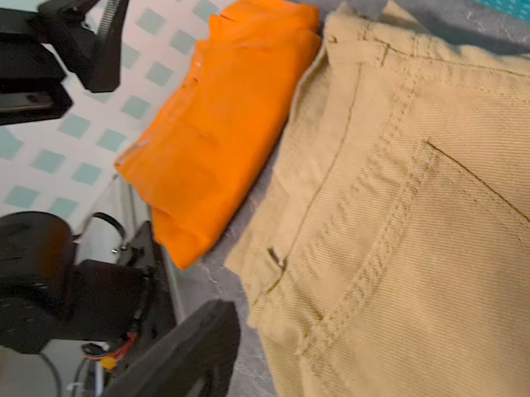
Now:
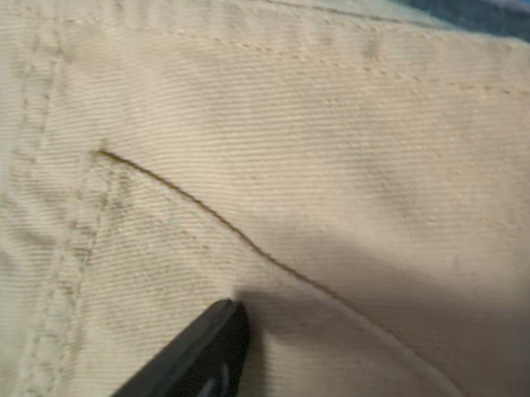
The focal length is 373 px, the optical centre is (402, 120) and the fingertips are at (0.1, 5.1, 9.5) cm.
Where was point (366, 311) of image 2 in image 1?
out of view
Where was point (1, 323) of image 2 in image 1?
[369, 217]
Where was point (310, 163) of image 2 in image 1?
out of view
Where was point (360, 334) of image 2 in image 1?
out of view
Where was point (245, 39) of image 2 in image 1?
[518, 95]
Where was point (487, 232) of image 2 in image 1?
out of view
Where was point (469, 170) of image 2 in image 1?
out of view
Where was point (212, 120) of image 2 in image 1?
[495, 133]
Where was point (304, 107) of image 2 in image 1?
out of view
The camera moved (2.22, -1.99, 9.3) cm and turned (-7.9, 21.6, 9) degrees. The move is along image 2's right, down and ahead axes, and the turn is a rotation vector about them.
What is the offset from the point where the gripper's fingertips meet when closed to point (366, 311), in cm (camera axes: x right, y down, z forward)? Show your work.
In image 1: out of view, so can't triangulate
Depth ≈ 9.0 cm
Right of the camera ≈ -0.9 cm
Down from the camera ≈ 4.3 cm
From the fingertips = (right, down, depth) - fingertips = (-0.9, 4.3, 9.0) - (0.1, 5.1, 9.5) = (-1.0, -0.8, -0.5) cm
Between the fingers? yes
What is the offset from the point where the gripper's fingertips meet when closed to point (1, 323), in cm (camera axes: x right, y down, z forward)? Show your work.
In image 1: (369, 217)
Lens distortion: small
Without the rotation = (369, 217) rotated by (7.9, -21.6, -9) degrees = (232, 186)
Disparity in x = 232 - 1 = 231 px
Pixels from centre = 232 - 402 = -170 px
Depth = (focal length · move right - pixels from centre · move ahead) / disparity = (373 · 2.22 - (-170) · 9.3) / 231 = (828.06 - (-1581)) / 231 = 2409.06 / 231 = 10.4 cm
Right of the camera ≈ -11.2 cm
Down from the camera ≈ 5.3 cm
From the fingertips = (right, down, depth) - fingertips = (-11.2, 5.3, 10.4) - (0.1, 5.1, 9.5) = (-11.3, 0.2, 0.9) cm
Between the fingers? no
